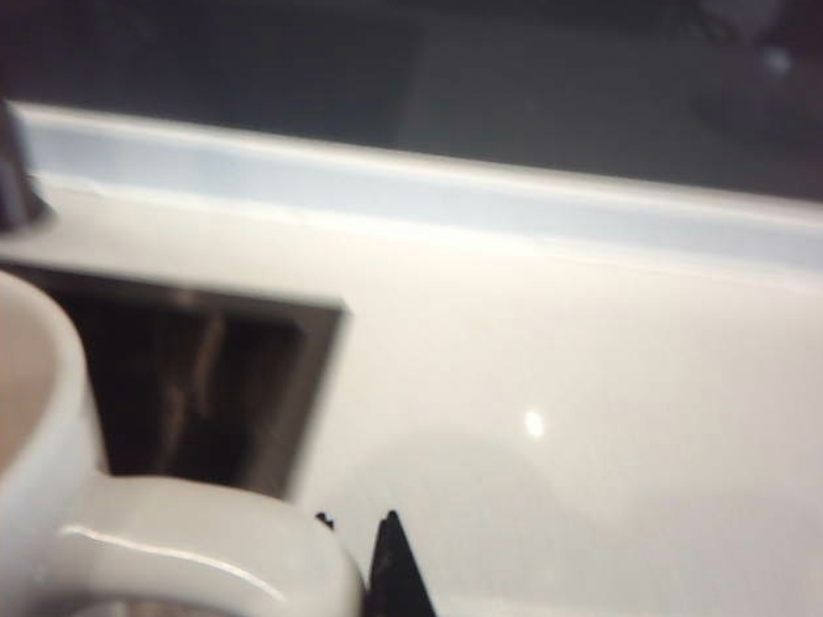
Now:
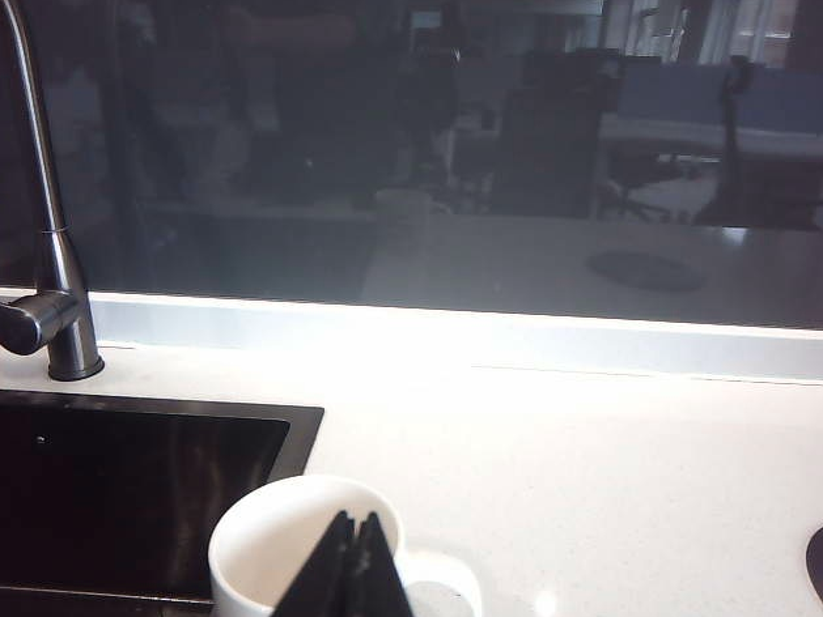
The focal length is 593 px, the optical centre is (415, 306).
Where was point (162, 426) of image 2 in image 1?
[130, 322]
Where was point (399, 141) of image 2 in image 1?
out of view
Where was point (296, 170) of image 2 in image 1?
out of view
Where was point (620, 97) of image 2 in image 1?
out of view
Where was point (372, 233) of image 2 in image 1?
[429, 49]
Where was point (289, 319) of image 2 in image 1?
[304, 169]
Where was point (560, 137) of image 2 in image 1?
out of view
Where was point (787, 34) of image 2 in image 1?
out of view
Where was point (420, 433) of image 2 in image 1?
[481, 355]
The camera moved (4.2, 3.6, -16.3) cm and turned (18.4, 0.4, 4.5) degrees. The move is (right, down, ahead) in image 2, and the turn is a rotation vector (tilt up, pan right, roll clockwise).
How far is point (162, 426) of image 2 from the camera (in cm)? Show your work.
In image 1: (130, 322)
Lens distortion: small
Corrected for the turn = (130, 322) rotated by (-18.4, -0.4, -4.5) degrees = (115, 547)
Shift in y = 547 − 426 = 121 px
Pixels from centre = 547 − 306 = 241 px
Depth = (focal length × move down − pixels from centre × move ahead) / shift = (593 × 3.6 − 241 × (-16.3)) / 121 = (2134.8 − (-3928.3)) / 121 = 6063.1 / 121 = 50.1 cm
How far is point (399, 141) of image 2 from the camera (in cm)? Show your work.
In image 1: out of view, so can't triangulate
Depth by eye ≈ 56.3 cm
